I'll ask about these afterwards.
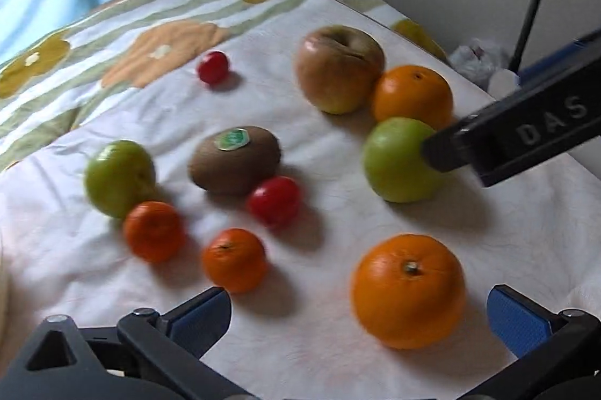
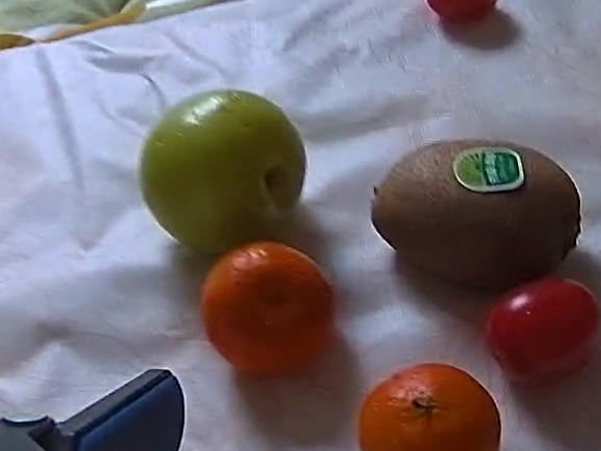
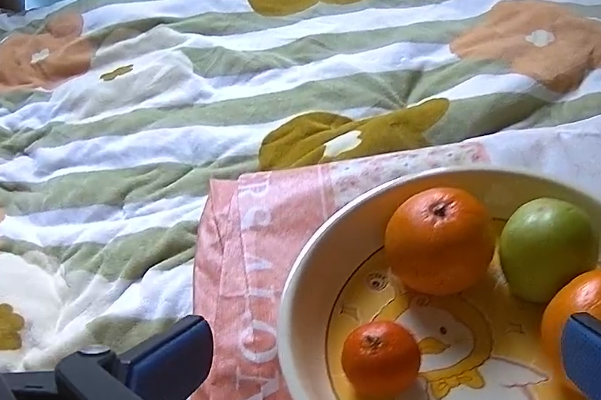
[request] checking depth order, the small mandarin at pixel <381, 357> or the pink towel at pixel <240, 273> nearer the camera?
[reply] the small mandarin
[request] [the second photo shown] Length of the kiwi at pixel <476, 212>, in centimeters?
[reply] about 6.5 cm
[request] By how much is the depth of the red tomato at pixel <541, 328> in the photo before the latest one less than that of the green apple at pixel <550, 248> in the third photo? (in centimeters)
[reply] 5.2 cm
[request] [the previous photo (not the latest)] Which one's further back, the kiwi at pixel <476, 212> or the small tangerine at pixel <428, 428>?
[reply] the kiwi
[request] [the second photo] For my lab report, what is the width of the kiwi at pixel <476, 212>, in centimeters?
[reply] about 4.5 cm
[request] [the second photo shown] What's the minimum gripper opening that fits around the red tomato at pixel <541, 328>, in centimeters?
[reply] about 3.4 cm
